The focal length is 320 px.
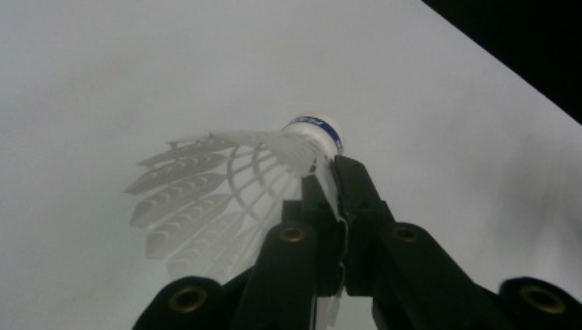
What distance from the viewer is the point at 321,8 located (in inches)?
12.16

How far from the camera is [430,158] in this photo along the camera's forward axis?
257 mm

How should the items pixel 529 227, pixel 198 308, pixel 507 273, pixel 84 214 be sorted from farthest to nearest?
pixel 529 227
pixel 507 273
pixel 84 214
pixel 198 308

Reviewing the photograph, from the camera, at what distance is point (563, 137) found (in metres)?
0.322

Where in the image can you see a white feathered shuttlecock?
[230,186]

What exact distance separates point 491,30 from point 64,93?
45.6 centimetres

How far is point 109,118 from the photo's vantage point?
0.643 ft

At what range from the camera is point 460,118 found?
29.1 centimetres

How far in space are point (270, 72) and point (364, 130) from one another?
8.7 cm

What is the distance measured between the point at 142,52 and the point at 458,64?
0.990 ft

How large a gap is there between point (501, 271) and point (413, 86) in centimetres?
17.0

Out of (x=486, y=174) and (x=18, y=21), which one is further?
(x=486, y=174)

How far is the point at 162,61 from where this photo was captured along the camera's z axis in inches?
8.93

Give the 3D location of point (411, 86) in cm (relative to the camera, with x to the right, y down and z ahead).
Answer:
(11.2, -7.3, 29.3)

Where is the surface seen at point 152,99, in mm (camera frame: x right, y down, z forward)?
(-90, -43, 211)

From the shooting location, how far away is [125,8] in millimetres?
239

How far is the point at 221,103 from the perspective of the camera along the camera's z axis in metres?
0.225

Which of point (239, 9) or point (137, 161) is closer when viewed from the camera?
point (137, 161)
